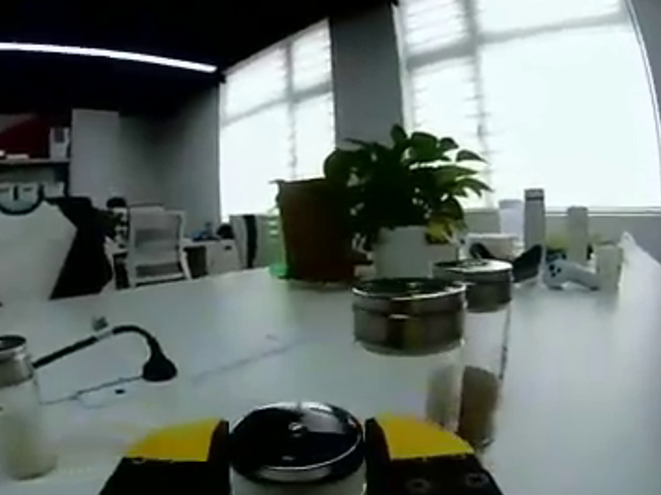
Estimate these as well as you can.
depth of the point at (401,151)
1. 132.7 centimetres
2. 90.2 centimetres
2
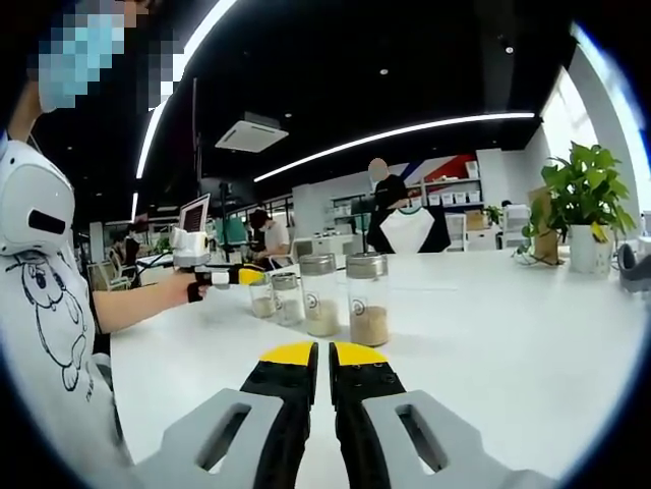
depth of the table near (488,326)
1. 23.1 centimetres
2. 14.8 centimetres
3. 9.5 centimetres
1
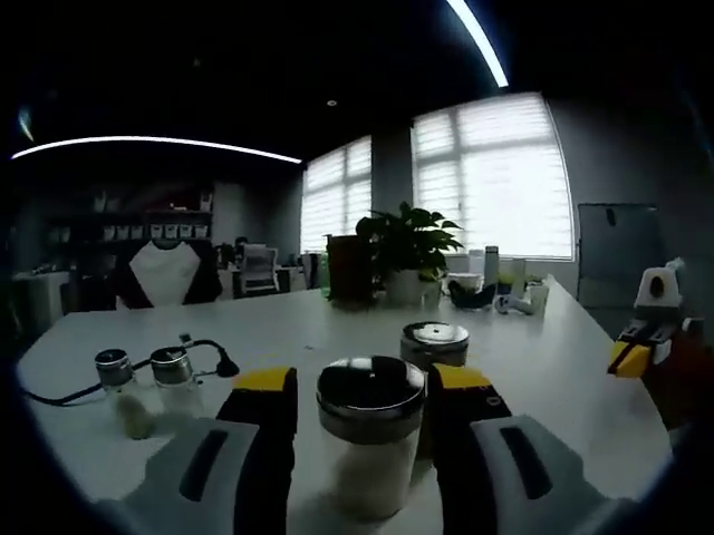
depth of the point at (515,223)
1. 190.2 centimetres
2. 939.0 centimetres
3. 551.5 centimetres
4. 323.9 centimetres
1
